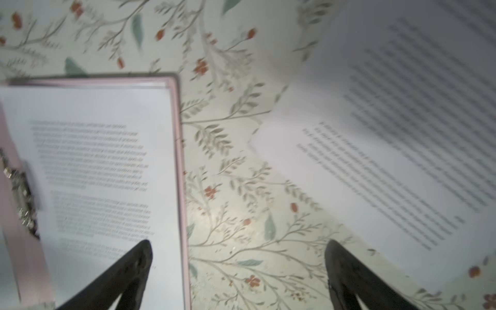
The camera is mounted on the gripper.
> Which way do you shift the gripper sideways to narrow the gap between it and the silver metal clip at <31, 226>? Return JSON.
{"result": "left"}
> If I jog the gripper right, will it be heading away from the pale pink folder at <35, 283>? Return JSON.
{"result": true}
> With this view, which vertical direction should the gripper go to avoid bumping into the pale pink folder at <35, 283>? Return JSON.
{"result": "up"}
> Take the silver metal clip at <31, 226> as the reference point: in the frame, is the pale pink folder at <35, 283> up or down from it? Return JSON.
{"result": "down"}
